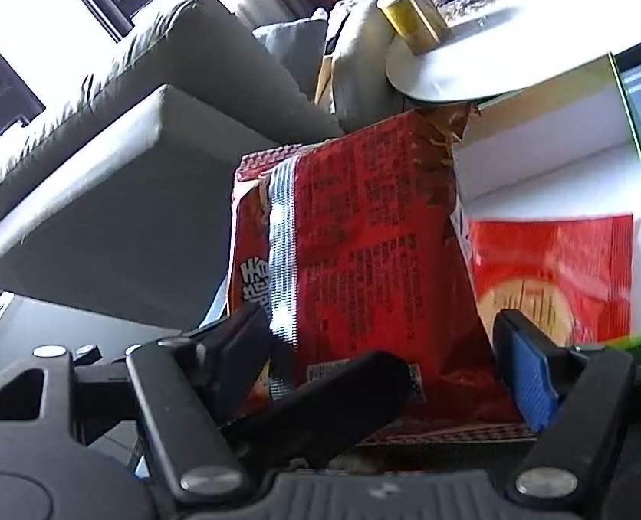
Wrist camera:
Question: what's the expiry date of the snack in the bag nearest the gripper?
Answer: can't tell from the photo

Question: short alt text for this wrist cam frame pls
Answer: Gripper at a red snack bag, sofa behind

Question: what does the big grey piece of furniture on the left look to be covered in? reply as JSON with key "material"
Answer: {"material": "fabric"}

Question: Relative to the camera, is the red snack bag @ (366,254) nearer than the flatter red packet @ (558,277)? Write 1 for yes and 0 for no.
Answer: 1

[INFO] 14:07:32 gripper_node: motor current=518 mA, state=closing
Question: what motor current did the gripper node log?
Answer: 518 mA

